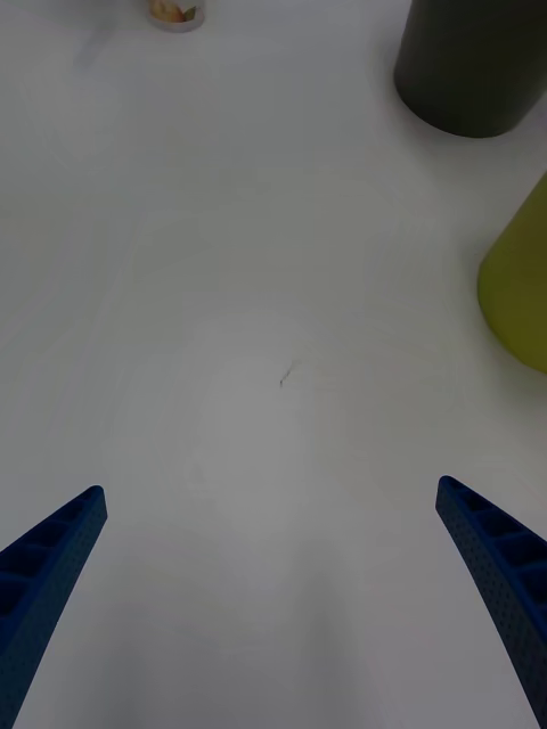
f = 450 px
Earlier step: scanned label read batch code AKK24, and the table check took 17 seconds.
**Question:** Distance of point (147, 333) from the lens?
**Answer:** 355 mm

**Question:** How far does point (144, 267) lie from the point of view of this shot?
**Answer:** 377 mm

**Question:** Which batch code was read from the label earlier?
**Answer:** The batch code read earlier was AKK24.

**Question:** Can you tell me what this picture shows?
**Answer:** Two blue gripper fingers reach over a pale tabletop, with a dark round-based object and a yellow-green one on the right and part of a small object with colourful contents at the top.

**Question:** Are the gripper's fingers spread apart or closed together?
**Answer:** Spread apart

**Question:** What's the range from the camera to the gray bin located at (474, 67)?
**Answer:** 421 mm

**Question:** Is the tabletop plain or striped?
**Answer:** Plain

